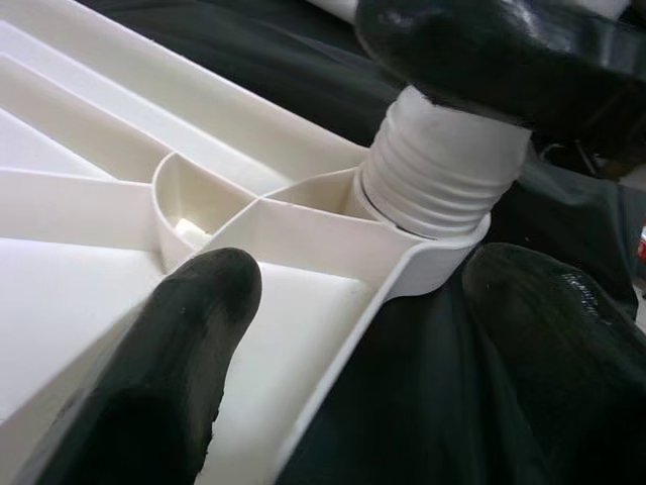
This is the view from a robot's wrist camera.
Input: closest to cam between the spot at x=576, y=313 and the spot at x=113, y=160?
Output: In the depth comparison of the spot at x=576, y=313 and the spot at x=113, y=160, the closer one is the spot at x=576, y=313.
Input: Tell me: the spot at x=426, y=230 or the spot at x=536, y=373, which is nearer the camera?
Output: From the camera's viewpoint, the closer of the spot at x=426, y=230 and the spot at x=536, y=373 is the spot at x=536, y=373.
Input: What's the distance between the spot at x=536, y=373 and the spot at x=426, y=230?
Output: The spot at x=536, y=373 and the spot at x=426, y=230 sit about 89 millimetres from each other.
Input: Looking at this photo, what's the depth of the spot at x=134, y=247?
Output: From the viewpoint of this photo, the spot at x=134, y=247 is 162 millimetres away.
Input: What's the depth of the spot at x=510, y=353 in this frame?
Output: The camera sees the spot at x=510, y=353 at a depth of 79 millimetres.
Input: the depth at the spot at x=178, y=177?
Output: The distance between the lens and the spot at x=178, y=177 is 175 millimetres.
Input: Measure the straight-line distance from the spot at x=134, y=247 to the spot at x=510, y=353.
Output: The distance from the spot at x=134, y=247 to the spot at x=510, y=353 is 140 millimetres.
